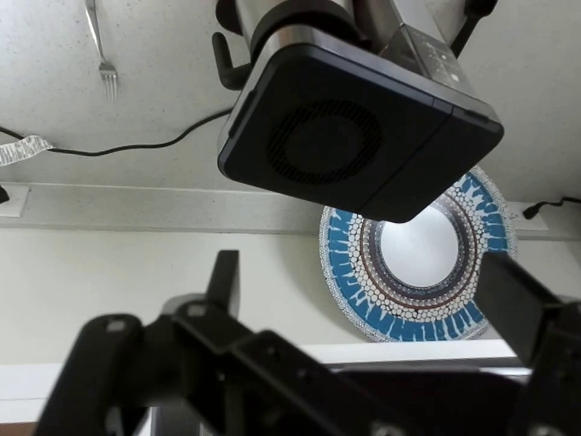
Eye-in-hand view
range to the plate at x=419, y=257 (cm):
91.4
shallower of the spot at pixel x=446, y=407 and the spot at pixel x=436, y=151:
spot at pixel x=446, y=407
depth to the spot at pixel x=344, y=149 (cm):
44.4
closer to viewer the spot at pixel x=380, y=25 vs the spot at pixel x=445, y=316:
spot at pixel x=380, y=25
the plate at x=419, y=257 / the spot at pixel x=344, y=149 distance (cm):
53.5
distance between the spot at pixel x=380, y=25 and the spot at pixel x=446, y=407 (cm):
52.9
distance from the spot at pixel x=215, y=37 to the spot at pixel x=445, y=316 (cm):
67.7
